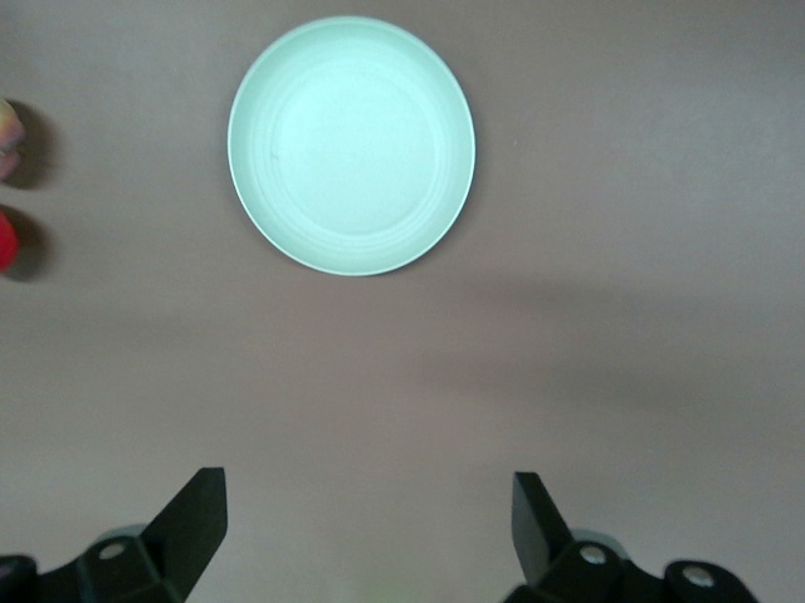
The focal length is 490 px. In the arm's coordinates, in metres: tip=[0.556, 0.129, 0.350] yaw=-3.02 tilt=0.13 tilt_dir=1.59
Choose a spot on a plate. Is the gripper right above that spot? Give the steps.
Plate: at (350, 141)
Where the gripper would land: (395, 281)
Offset right in the image ≈ -0.041 m
Offset up in the image ≈ 0.136 m
Image right, in the arm's axes = (cos(yaw), sin(yaw)) = (cos(-3.02), sin(-3.02)) = (-0.993, -0.121)
Image up, in the arm's axes = (-sin(yaw), cos(yaw)) = (0.121, -0.993)
Move = offset right · image right + offset up · image up = -0.041 · (-0.993, -0.121) + 0.136 · (0.121, -0.993) = (0.057, -0.130) m
Goal = tip + move = (0.556, 0.129) + (0.057, -0.130) = (0.613, -0.001) m
Distance to move = √(0.057² + (-0.130)²) = 0.142 m
Lined up (within 0.02 m)? 0.142 ≥ 0.02, so no
